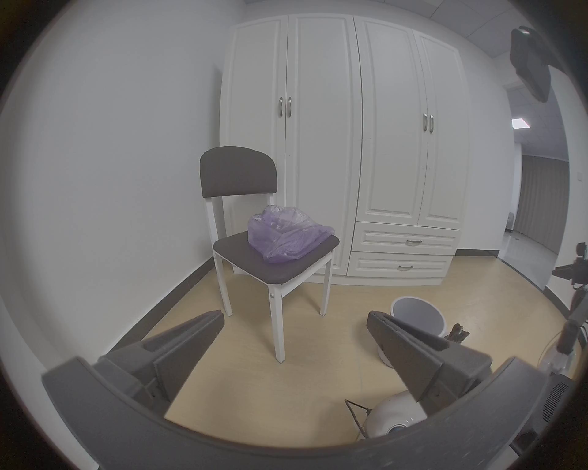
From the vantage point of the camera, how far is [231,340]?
614 millimetres

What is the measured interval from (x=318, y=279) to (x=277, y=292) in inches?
26.78

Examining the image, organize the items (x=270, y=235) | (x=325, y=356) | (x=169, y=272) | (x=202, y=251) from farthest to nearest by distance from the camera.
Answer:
(x=202, y=251) → (x=169, y=272) → (x=325, y=356) → (x=270, y=235)

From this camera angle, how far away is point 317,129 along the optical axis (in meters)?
0.713

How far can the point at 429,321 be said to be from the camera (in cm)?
46.6

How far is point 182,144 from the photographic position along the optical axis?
730 mm

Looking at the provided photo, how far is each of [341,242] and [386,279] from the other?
1.427ft

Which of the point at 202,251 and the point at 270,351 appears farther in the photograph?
the point at 202,251

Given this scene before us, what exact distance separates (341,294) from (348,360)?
0.441 meters

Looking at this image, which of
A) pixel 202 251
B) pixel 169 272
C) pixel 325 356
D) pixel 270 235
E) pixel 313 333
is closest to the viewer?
pixel 270 235

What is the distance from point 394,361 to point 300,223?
0.591m

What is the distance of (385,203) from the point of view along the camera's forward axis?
794mm

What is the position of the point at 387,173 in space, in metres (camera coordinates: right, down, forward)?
(0.501, -0.332, 0.737)

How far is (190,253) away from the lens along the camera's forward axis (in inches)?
36.80

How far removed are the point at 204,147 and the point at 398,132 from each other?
3.942 feet

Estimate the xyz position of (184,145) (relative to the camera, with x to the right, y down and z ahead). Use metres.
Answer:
(-0.650, -0.539, 0.750)

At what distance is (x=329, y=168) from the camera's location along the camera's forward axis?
77.6 centimetres

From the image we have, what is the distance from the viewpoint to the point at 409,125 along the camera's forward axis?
2.025 feet

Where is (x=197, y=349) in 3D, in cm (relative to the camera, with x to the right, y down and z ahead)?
(-4.8, 5.7, 6.1)

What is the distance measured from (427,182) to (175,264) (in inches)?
60.84

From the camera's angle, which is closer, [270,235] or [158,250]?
[270,235]

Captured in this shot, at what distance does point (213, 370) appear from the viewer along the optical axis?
0.465 m

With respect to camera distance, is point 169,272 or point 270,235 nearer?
point 270,235
